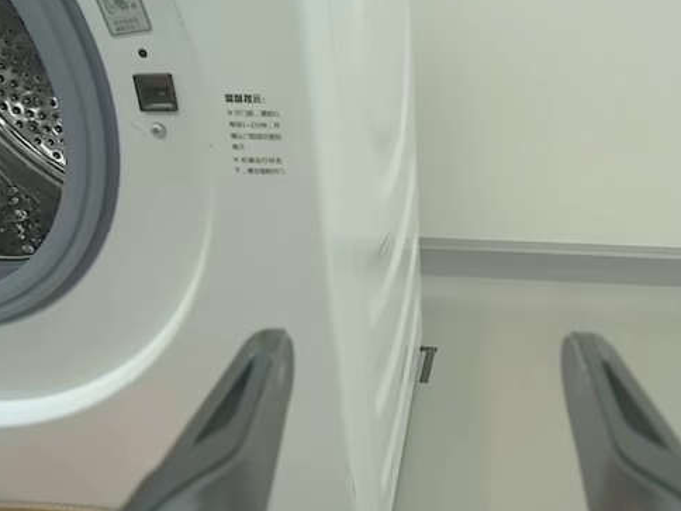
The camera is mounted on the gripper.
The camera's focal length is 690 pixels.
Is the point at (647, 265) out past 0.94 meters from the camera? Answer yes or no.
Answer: Yes
